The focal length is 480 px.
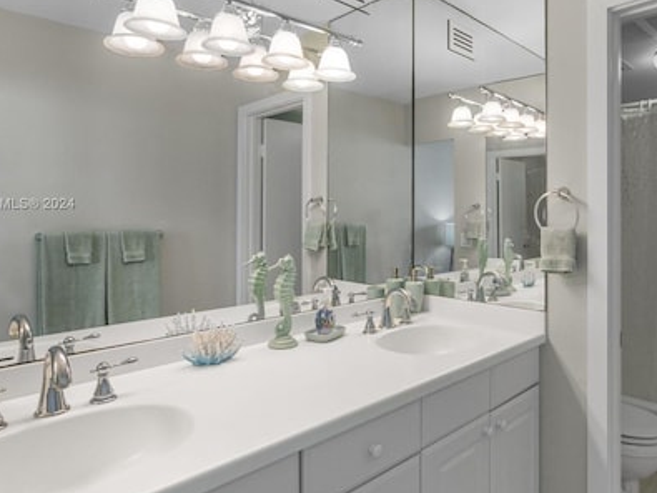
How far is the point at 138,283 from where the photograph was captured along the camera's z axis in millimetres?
1504

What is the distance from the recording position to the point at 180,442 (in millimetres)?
1076

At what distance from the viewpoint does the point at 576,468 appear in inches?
64.5

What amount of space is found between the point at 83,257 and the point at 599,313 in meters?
1.59

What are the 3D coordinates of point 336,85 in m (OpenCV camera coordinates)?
(0.04, -0.69, 2.01)

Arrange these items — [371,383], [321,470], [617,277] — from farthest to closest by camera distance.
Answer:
[617,277] > [371,383] > [321,470]

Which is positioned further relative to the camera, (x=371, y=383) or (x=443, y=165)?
(x=443, y=165)

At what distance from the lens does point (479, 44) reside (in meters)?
1.97

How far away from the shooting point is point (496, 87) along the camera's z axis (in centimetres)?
189

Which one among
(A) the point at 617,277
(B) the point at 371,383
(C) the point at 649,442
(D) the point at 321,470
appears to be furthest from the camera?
(C) the point at 649,442

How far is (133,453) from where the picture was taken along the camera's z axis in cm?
121

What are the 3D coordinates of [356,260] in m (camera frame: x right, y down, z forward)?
(0.14, 0.06, 2.14)

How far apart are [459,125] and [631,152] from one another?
1337mm

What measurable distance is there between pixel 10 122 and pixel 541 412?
1.89 m

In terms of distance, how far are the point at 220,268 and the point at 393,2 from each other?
56.4 inches

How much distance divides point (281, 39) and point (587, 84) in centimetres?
107

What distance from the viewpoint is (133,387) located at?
4.44 ft

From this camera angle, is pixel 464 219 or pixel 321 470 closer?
pixel 321 470

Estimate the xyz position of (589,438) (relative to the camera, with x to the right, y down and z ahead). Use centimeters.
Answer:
(90, 66, 159)

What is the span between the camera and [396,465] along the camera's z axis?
4.06 ft

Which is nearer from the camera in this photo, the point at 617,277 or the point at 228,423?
the point at 228,423

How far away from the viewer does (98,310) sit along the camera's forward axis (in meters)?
1.45

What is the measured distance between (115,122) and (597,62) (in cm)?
153
